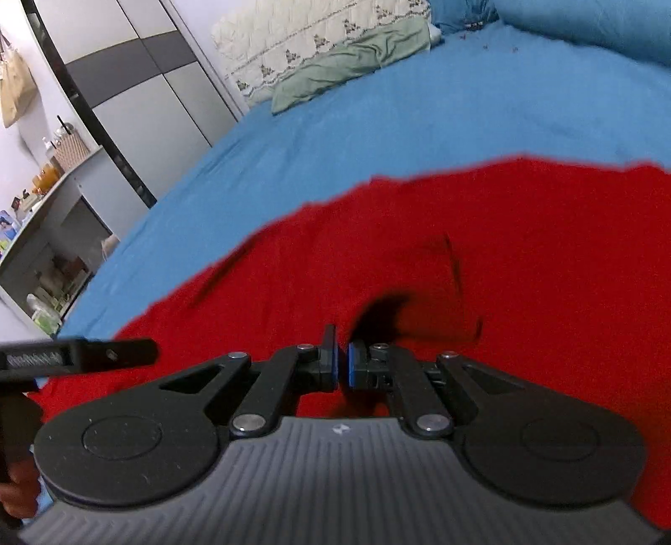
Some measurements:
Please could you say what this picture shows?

It shows a black and grey gripper at a red cloth spread on a blue-covered bed in a room with a wardrobe and shelves.

From the camera's point of view, is the wardrobe near <146, 97> or pixel <525, 113> farther away? Answer in a sentence.

The wardrobe near <146, 97> sits farther back.

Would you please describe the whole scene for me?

A dark gripper with two jaws reaches in from the bottom of the view towards a rumpled red cloth lying on a bed with a blue cover. Pillows rest at the far side of the bed, and a white and grey wardrobe stands behind it at the upper left. Shelves holding assorted small items are at the left, and part of a hand is visible at the lower left edge.

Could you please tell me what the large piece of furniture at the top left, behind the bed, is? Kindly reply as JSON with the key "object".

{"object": "wardrobe"}

Using depth, how far is pixel <556, 209> from the wardrobe near <146, 97>? Tell me briefly.

About 163.5cm apart.

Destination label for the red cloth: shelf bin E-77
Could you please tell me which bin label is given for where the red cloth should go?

Shelf bin E-77

